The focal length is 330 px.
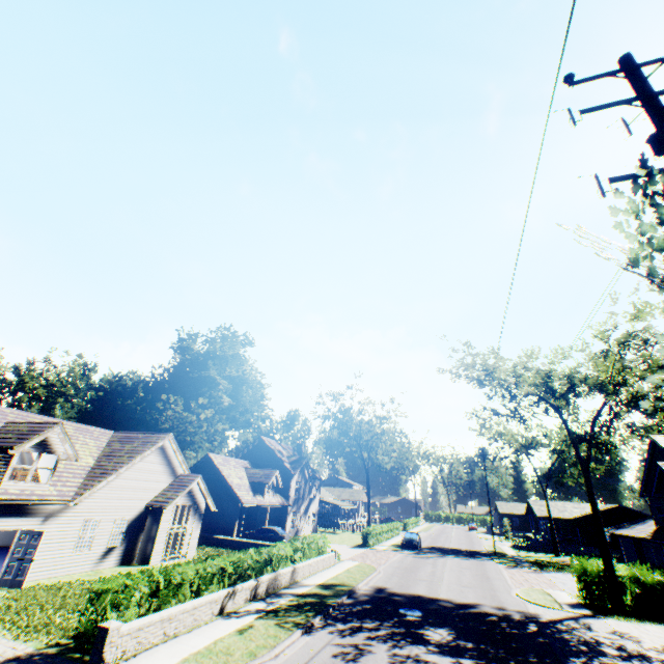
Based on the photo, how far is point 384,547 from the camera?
36656 millimetres

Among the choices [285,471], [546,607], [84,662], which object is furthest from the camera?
[285,471]

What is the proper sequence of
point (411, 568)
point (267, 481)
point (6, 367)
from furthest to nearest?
point (6, 367) → point (267, 481) → point (411, 568)

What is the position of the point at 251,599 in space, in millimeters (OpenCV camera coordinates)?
(-3686, 12246, 15219)

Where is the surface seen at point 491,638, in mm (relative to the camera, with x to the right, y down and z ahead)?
(6341, 12207, 13219)

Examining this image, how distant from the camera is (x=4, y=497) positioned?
1484cm

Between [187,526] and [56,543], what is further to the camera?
[187,526]

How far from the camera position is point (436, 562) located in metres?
29.9

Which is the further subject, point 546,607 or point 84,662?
point 546,607

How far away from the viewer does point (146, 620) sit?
400 inches

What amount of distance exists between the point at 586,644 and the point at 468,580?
459 inches

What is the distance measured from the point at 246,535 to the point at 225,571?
1996cm

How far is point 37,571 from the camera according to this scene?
1597 centimetres

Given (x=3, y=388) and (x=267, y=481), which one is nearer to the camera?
(x=267, y=481)

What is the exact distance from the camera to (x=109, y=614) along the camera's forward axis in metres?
9.70

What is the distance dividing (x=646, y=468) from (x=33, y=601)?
1691 inches

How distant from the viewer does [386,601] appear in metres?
17.1

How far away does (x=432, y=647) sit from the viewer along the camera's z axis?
11.9 metres

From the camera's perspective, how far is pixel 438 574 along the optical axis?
981 inches

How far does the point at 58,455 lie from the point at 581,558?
30576mm

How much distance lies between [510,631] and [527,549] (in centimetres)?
3904

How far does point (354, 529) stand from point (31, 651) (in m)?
48.7

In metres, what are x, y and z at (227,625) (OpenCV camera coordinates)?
(-3.84, 10.79, 12.22)
